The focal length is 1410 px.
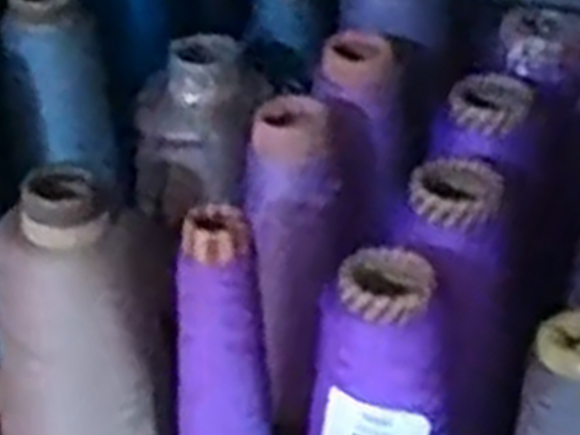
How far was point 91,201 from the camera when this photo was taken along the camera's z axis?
644 mm

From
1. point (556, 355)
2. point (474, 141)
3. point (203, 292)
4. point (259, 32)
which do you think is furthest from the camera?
point (259, 32)

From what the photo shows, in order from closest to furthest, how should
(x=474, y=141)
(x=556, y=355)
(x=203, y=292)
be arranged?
(x=556, y=355) < (x=203, y=292) < (x=474, y=141)

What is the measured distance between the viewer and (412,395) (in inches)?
23.27

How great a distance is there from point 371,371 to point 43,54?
0.855 ft

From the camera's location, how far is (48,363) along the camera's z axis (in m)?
0.678

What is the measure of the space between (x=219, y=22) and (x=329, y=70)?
0.515 ft

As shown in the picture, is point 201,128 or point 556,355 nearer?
point 556,355

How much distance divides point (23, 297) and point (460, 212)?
204 mm

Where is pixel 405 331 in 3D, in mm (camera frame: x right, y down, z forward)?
(47, 47, 584)

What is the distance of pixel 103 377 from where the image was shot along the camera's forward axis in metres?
0.683

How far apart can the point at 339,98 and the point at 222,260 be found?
15.9 centimetres

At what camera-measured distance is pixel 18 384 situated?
698mm

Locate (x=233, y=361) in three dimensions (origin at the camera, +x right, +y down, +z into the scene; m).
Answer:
(-0.026, 0.066, 0.647)

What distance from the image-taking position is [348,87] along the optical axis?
74.3cm

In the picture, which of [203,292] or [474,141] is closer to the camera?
[203,292]

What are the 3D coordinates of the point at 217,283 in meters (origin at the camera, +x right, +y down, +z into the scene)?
(-0.032, 0.029, 0.623)

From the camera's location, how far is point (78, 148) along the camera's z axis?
2.493 ft

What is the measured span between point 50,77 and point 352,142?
0.162m

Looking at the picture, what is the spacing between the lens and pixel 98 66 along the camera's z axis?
0.761m

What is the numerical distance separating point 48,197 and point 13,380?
0.105 m

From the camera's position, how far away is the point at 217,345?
64.0cm

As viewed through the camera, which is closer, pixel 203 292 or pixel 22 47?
pixel 203 292
